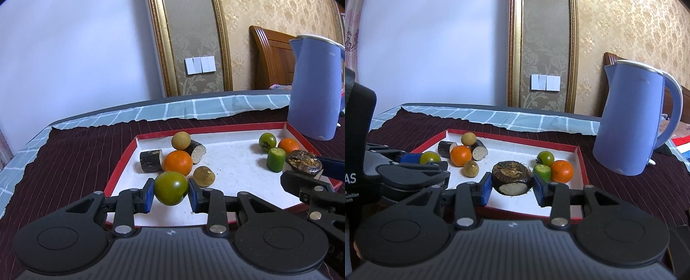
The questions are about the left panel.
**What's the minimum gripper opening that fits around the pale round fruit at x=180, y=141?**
Looks like 3.1 centimetres.

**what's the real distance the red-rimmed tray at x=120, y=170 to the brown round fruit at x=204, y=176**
Around 12.6 centimetres.

